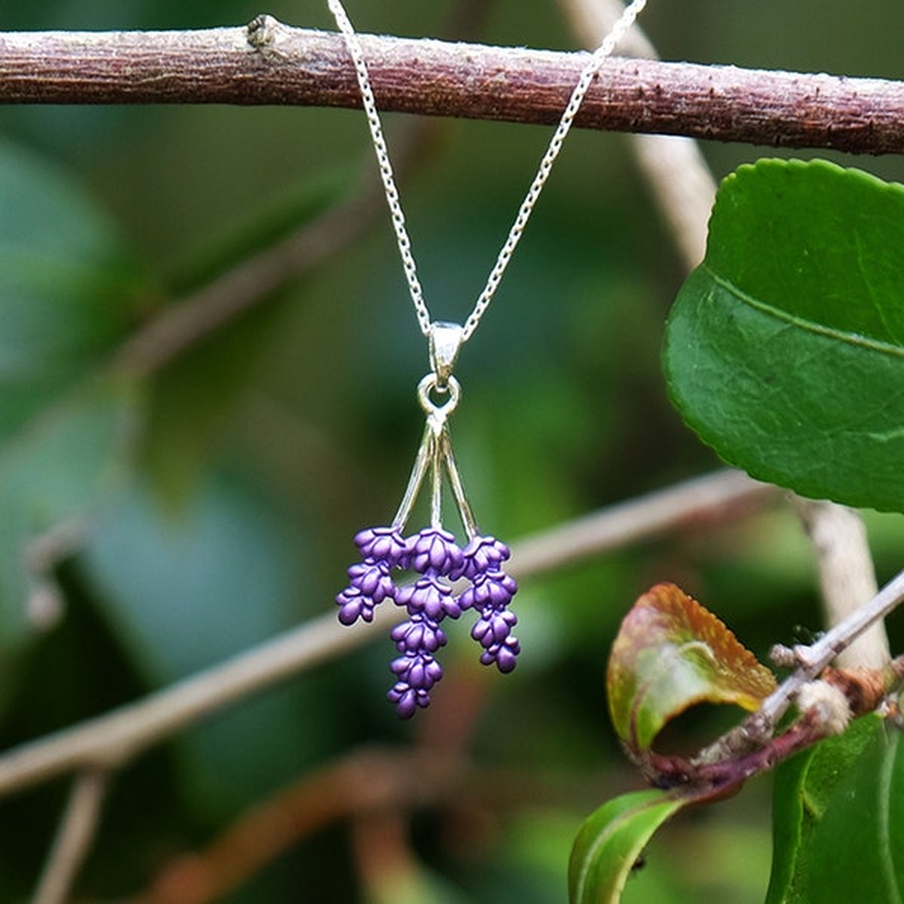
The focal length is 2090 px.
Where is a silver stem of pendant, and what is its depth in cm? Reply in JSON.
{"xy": [457, 485], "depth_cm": 19.2}
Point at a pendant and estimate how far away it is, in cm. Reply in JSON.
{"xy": [433, 555], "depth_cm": 17.9}
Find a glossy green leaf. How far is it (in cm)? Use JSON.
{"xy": [675, 666], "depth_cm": 16.5}
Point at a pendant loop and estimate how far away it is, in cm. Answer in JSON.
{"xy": [445, 350], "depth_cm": 20.1}
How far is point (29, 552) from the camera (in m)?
0.267
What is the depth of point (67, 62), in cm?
17.3
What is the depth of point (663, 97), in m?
0.171
